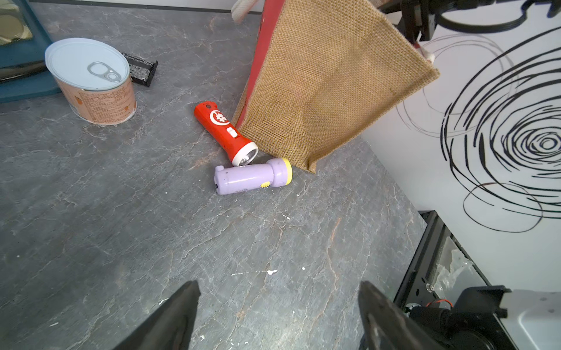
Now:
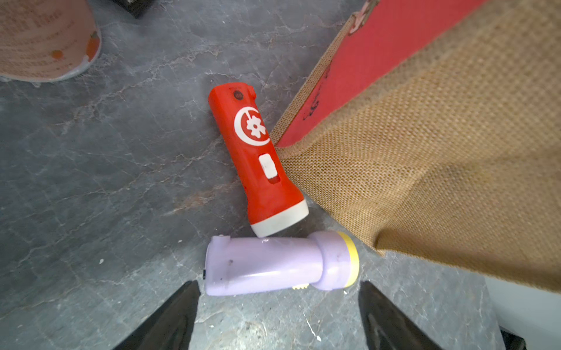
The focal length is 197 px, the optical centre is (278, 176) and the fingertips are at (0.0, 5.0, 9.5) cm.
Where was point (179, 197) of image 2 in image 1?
[193, 161]
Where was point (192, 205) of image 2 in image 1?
[200, 164]
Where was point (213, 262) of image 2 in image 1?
[219, 176]
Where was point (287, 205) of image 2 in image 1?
[245, 144]
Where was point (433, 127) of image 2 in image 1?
[287, 89]
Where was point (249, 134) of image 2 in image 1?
[218, 121]
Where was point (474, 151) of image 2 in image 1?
[307, 93]
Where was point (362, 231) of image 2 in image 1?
[297, 161]
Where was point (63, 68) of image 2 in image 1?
[127, 114]
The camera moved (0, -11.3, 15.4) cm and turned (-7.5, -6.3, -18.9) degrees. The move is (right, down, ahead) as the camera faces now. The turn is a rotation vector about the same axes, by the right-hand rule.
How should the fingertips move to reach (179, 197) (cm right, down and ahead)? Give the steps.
Match in image 1: (193, 161)
Lens distortion: small
Without the rotation = (193, 161) rotated by (7.5, 6.3, 18.9) degrees = (229, 113)
Disparity in y = 113 - 197 = -84 px
Pixels from centre = 113 - 176 = -63 px
Depth = (focal length · move down - pixels from centre · move ahead) / disparity = (197 · (-11.3) - (-63) · 15.4) / (-84) = (-2226.1 - (-970.2)) / (-84) = -1255.9 / (-84) = 15.0 cm
Right of the camera = (x - centre x) · depth / focal length = (179 - 278) · 15.0 / 197 = -7.5 cm
Down from the camera = (y - centre y) · depth / focal length = (197 - 176) · 15.0 / 197 = 1.6 cm
From the fingertips = (right, down, depth) - fingertips = (-7.5, 1.6, 15.0) - (0.0, 5.0, 9.5) = (-7.5, -3.4, 5.5) cm
Between the fingers? no
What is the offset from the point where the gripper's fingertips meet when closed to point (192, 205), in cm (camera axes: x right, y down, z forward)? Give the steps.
Match in image 1: (200, 164)
Lens distortion: small
Without the rotation = (200, 164) rotated by (7.5, 6.3, 18.9) degrees = (234, 118)
Disparity in y = 118 - 205 = -87 px
Pixels from centre = 118 - 176 = -58 px
Depth = (focal length · move down - pixels from centre · move ahead) / disparity = (197 · (-11.3) - (-58) · 15.4) / (-87) = (-2226.1 - (-893.2)) / (-87) = -1332.9 / (-87) = 15.3 cm
Right of the camera ≈ -6.7 cm
Down from the camera ≈ 2.1 cm
From the fingertips = (right, down, depth) - fingertips = (-6.7, 2.1, 15.3) - (0.0, 5.0, 9.5) = (-6.7, -2.9, 5.8) cm
Between the fingers? no
